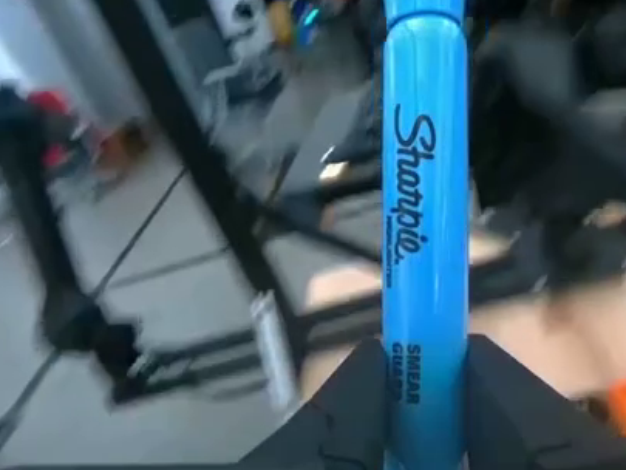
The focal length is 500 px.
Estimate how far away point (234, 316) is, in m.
2.37
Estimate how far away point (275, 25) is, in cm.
477.0
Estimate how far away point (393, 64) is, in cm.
9.6
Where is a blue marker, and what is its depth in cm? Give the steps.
Position in the image: (424, 156)
Opposite edges: (384, 247), (467, 247)
Apparent size = 467 - 384 = 83 px
Physical size ~ 1.6 cm
Depth = focal length * physical size / apparent size = 500 * 1.6 / 83 = 9.6 cm
